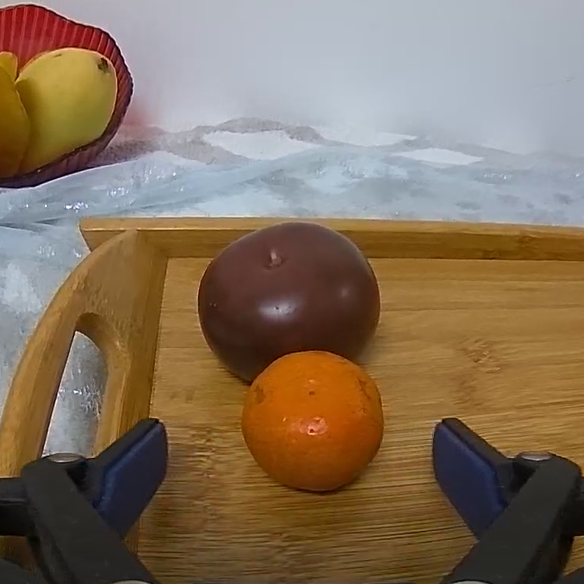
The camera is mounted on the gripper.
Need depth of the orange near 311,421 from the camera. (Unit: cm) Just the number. 15.9
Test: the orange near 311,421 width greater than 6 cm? No.
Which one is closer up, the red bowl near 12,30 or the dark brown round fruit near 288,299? dark brown round fruit
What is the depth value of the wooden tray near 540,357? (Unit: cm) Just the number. 23.7
